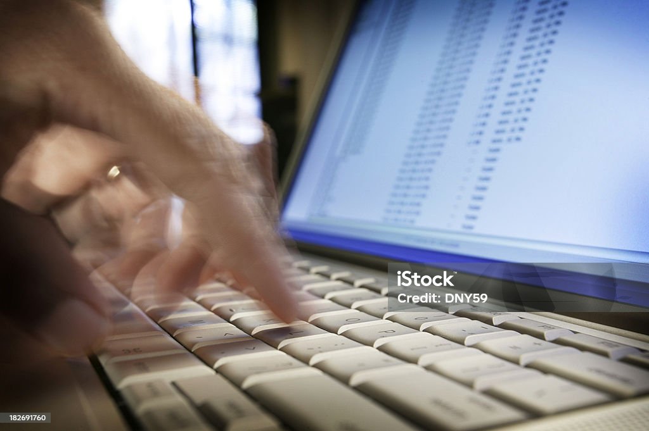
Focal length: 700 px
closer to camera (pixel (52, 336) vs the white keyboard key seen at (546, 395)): the white keyboard key seen at (546, 395)
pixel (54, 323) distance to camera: 14.1 cm
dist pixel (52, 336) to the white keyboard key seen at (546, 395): 9.3 cm
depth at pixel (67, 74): 15.7 cm
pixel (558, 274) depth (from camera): 16.1 cm
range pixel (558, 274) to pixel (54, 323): 11.0 cm
